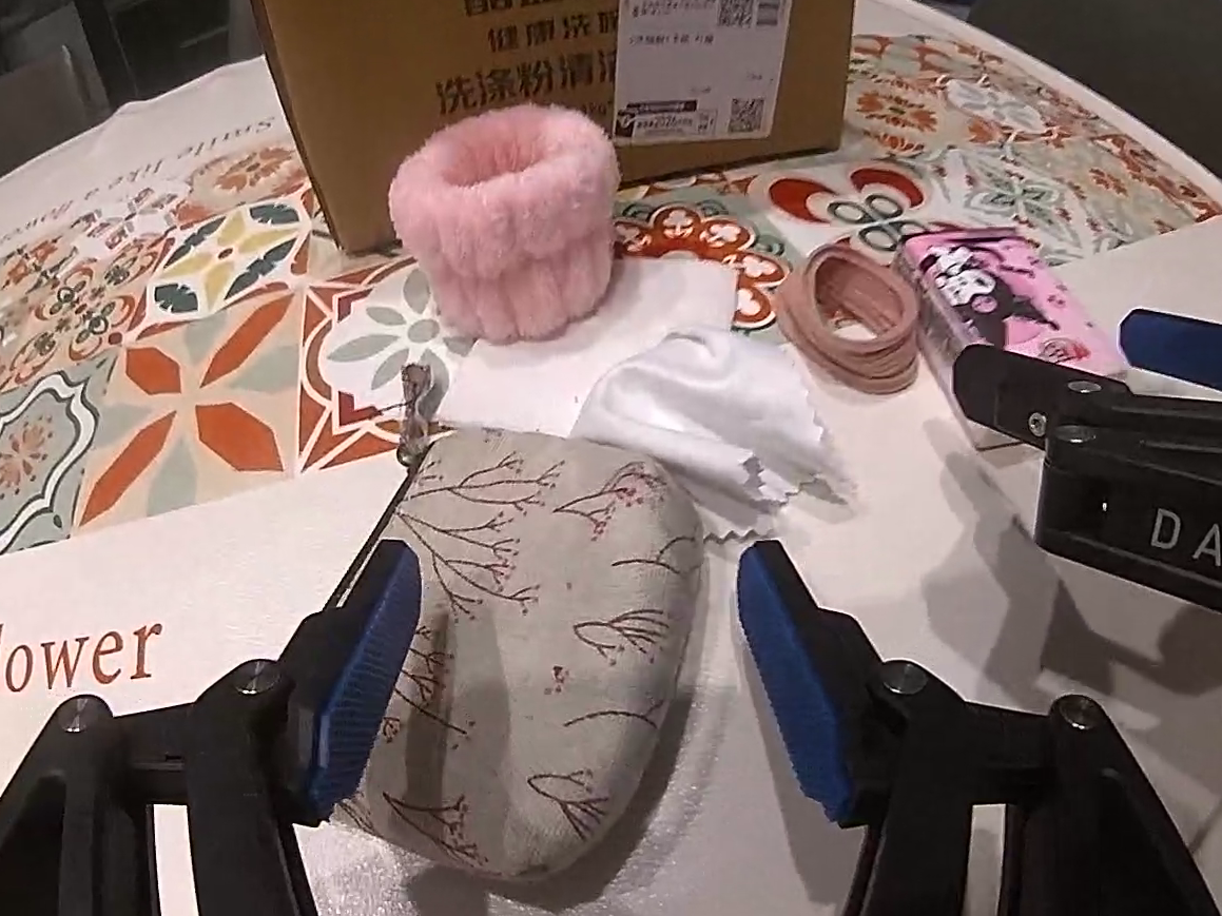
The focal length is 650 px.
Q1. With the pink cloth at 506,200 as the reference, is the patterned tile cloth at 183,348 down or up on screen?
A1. Down.

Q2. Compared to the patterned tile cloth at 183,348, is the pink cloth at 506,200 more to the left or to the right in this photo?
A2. Right.

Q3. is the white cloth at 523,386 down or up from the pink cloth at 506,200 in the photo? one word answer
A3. Down.

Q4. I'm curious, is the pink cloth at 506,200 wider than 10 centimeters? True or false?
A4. False.

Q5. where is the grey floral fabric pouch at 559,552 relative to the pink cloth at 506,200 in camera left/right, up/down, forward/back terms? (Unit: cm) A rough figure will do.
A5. 1 centimeter right; 8 centimeters down; 4 centimeters back.

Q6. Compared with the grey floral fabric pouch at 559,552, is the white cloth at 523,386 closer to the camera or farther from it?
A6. Farther.

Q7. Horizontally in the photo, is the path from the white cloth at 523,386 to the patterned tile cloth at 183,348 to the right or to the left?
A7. Left.

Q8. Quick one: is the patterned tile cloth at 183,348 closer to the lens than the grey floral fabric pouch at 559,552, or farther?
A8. Farther.

